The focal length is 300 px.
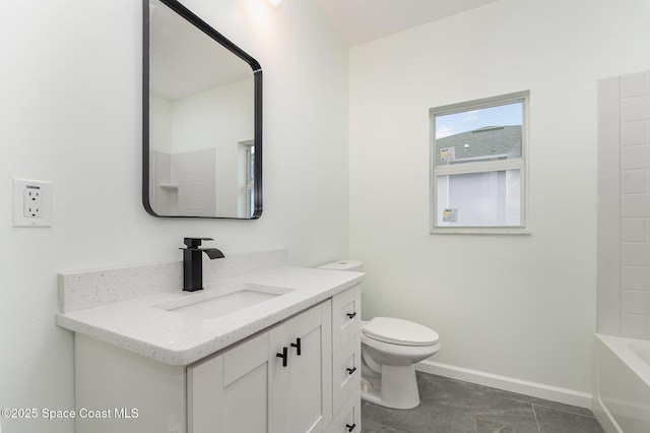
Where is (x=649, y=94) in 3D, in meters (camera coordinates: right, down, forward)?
(1.82, -0.69, 1.69)

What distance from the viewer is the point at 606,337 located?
1740mm

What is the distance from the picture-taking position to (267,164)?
1692 mm

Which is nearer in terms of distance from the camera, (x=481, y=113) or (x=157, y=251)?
(x=157, y=251)

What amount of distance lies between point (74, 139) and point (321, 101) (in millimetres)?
1621

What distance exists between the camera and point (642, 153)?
170cm

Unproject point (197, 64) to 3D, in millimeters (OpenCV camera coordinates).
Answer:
(-552, -657, 1298)

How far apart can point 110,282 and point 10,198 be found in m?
0.33

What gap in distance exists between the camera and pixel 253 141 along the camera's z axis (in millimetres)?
1581

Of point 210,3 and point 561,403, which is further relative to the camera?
point 561,403

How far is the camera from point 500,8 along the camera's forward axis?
2066mm

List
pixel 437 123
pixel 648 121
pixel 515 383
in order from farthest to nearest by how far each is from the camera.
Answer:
pixel 437 123
pixel 515 383
pixel 648 121

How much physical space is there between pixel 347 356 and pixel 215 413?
787 millimetres

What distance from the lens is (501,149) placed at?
2143mm

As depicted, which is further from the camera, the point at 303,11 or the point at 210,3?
the point at 303,11

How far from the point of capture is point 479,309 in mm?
2123

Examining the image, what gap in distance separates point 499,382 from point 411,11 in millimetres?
2663

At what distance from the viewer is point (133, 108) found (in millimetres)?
1053

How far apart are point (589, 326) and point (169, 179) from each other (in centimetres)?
246

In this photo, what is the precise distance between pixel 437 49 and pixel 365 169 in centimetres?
104

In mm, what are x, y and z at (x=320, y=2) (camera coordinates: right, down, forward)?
(-32, -1499, 2102)

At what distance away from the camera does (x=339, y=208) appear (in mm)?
2467

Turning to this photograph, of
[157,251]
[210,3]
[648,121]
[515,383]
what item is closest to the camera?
[157,251]
